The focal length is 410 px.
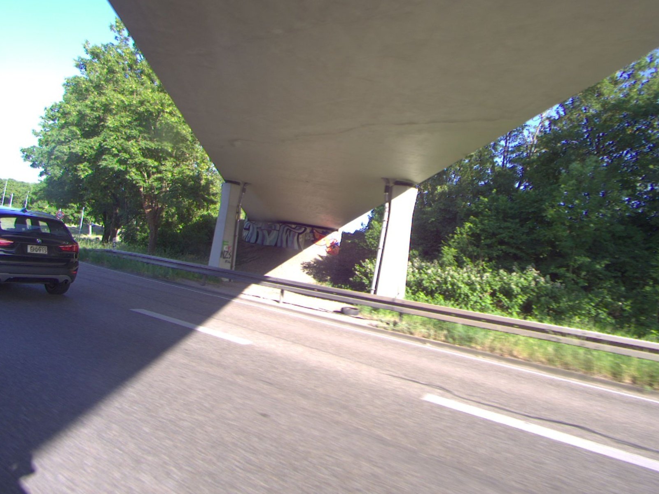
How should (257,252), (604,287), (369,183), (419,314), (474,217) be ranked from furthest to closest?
(257,252) → (474,217) → (604,287) → (369,183) → (419,314)

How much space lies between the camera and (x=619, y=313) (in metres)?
16.8

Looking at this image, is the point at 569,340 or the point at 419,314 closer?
the point at 569,340

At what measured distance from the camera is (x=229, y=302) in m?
11.7

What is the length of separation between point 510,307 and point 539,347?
1050 centimetres

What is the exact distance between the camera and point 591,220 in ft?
67.5

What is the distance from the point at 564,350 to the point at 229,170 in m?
14.5

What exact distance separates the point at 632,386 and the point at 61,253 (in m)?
9.91

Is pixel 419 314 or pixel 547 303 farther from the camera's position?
pixel 547 303

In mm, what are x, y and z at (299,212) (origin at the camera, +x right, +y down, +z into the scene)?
(-2074, -2288, 28368)

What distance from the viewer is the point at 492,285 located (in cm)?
1780

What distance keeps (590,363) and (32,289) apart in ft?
31.9

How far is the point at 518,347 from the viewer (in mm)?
7980

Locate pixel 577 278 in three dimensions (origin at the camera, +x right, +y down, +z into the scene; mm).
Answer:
(12384, 1519, 19777)

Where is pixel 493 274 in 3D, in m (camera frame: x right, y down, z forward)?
(7.72, 1.24, 18.83)

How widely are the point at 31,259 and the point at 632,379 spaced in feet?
33.6

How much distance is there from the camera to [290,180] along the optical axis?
715 inches

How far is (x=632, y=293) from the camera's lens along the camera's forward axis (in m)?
17.5

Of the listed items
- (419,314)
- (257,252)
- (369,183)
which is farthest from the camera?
(257,252)

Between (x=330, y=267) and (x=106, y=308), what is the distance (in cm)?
2590

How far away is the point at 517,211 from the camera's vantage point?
71.0 feet

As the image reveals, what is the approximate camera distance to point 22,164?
132ft
